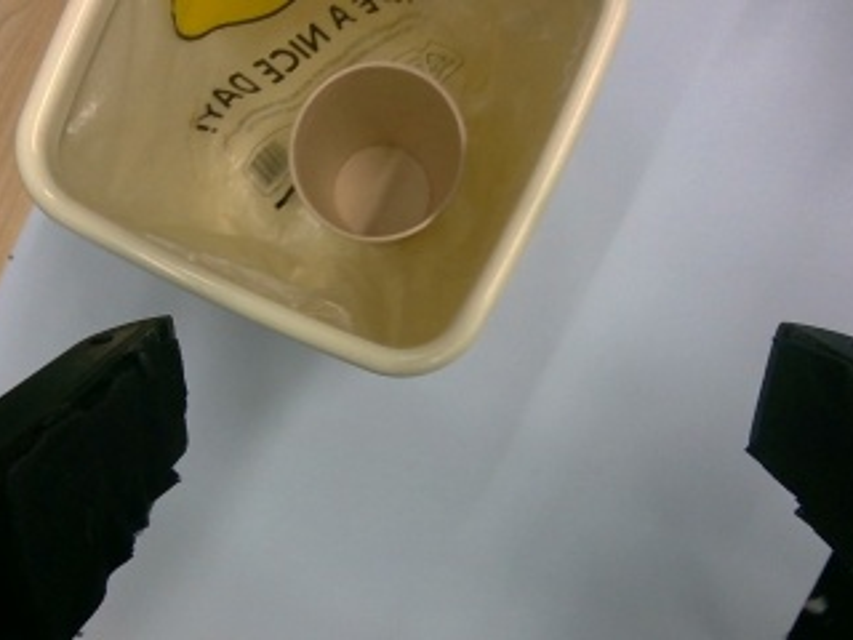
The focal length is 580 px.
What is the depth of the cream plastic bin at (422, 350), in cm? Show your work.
Actual size ≈ 16.1 cm
Opposite edges: (27, 188), (550, 188)
Size in pixels = 550 - 27 = 523 px
Depth = focal length × actual size / size in pixels = 580 × 16.1 / 523 = 17.9 cm
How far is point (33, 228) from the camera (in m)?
0.325
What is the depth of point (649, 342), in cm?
32.7
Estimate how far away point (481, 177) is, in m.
0.288
